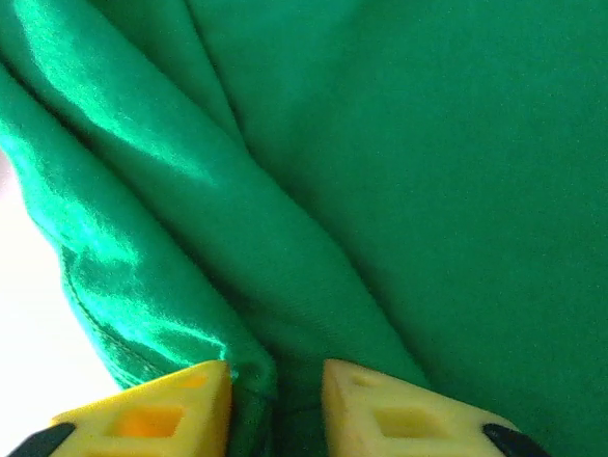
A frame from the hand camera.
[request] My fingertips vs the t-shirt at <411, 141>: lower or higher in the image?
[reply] lower
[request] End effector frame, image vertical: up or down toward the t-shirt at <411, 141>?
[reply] up
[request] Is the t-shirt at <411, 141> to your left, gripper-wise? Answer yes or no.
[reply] no
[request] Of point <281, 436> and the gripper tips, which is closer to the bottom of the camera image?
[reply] point <281, 436>
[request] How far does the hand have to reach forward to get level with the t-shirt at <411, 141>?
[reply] 0.018 m
